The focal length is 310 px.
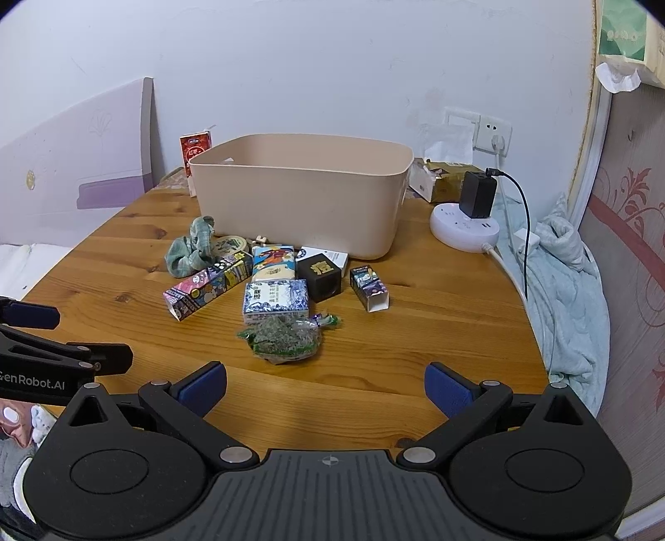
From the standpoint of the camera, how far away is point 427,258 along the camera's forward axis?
1.326 ft

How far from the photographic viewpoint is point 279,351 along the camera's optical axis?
247 mm

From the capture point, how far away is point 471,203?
0.431 meters

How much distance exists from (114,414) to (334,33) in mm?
778

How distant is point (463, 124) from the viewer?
60.9 centimetres

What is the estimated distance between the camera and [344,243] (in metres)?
0.374

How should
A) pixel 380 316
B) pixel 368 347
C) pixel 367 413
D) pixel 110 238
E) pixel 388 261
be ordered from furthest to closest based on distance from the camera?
pixel 110 238 > pixel 388 261 > pixel 380 316 > pixel 368 347 > pixel 367 413

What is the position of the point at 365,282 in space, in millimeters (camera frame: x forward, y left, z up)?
(321, -35, 11)

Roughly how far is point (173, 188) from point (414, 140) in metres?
0.579

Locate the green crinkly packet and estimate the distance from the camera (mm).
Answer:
(287, 339), 256 mm

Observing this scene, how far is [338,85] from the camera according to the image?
2.000 ft

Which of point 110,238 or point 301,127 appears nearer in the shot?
point 110,238

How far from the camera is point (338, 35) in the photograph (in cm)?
52.7

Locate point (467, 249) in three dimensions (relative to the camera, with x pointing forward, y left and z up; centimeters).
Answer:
(41.6, -19.6, 6.2)

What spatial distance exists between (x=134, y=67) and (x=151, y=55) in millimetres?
76

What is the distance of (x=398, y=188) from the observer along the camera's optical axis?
329 mm

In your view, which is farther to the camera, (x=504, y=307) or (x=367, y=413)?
(x=504, y=307)

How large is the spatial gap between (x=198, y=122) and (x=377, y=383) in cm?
81.5

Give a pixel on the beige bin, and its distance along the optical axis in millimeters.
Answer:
[304, 196], 340 millimeters
